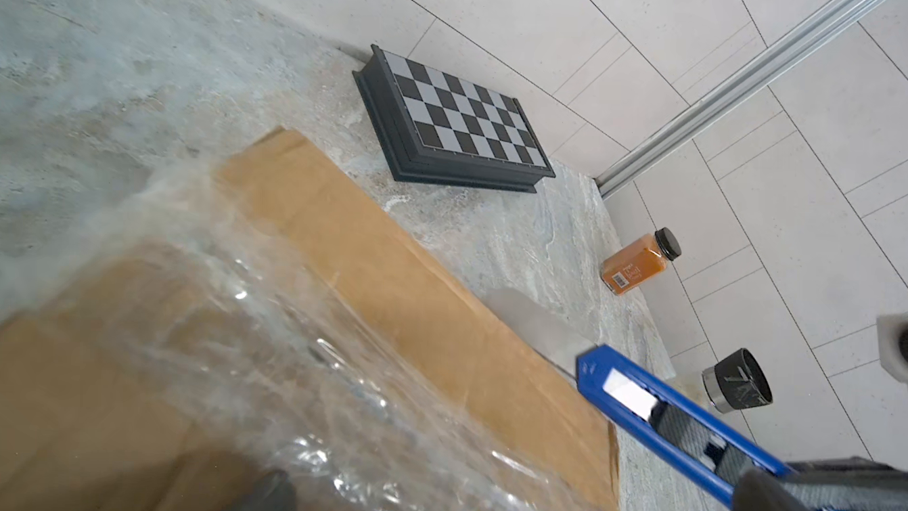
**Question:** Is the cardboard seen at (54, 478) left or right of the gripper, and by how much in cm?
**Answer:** 7.5 centimetres left, approximately.

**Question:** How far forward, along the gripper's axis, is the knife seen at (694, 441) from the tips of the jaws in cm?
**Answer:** 7.4 centimetres or so.

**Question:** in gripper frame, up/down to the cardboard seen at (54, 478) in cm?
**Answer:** Just 2.1 centimetres up.

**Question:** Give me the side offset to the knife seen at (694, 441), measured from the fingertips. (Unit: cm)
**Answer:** From here, 8.0 centimetres right.

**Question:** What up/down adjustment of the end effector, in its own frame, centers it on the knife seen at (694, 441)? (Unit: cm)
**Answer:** Move the gripper 7.4 centimetres down.

